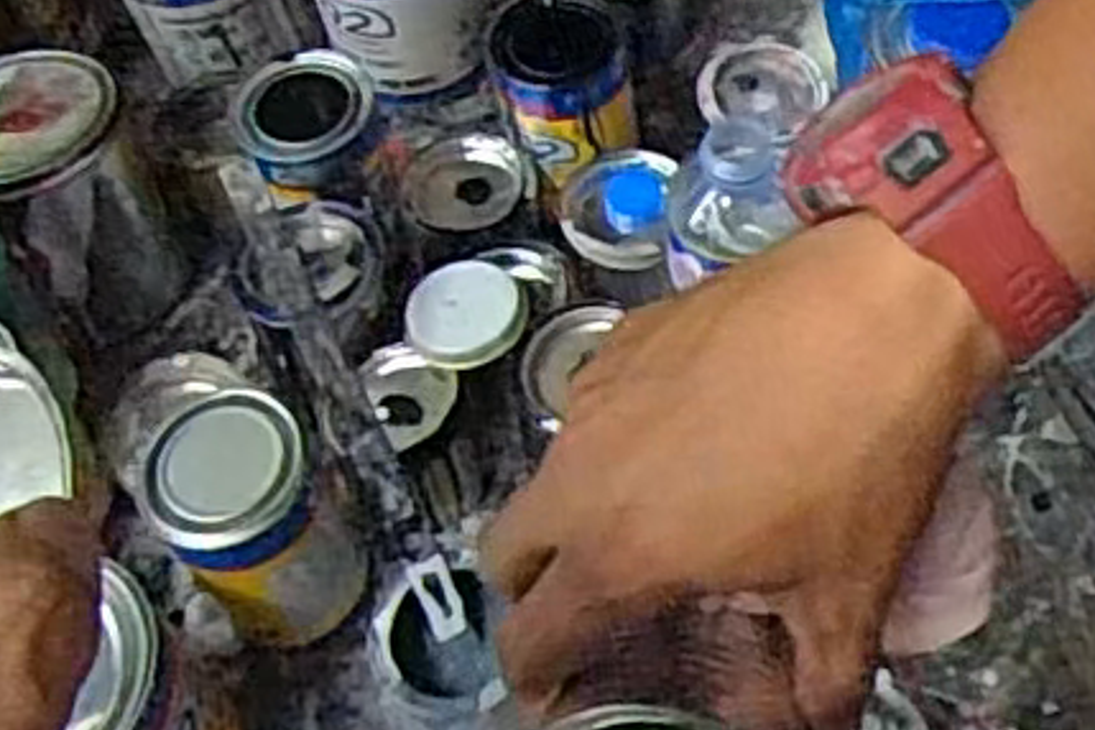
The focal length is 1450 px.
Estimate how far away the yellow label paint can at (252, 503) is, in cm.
65.0
